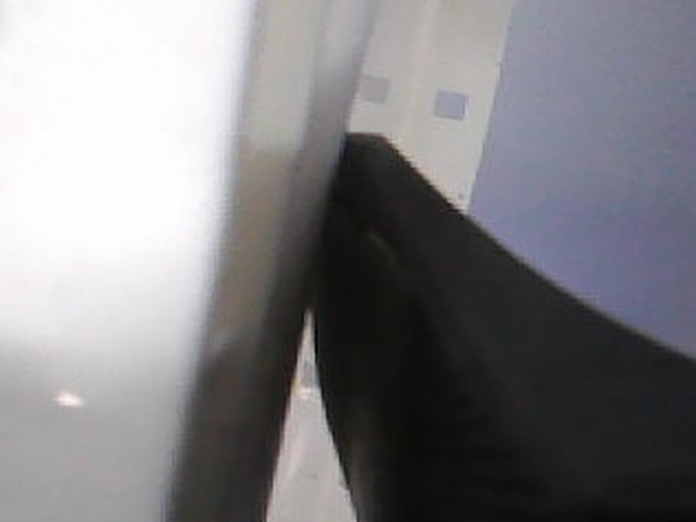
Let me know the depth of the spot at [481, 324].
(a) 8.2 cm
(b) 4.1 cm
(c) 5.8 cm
a
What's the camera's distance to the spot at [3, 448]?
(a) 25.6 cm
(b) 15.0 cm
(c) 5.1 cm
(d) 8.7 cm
d
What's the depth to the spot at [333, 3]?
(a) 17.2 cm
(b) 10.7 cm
b
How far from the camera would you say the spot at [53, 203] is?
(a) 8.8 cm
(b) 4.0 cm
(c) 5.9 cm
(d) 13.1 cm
a
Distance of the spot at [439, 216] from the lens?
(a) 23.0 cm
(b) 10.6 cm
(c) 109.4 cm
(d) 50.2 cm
b
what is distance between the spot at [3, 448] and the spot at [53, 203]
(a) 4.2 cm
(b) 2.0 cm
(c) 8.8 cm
b
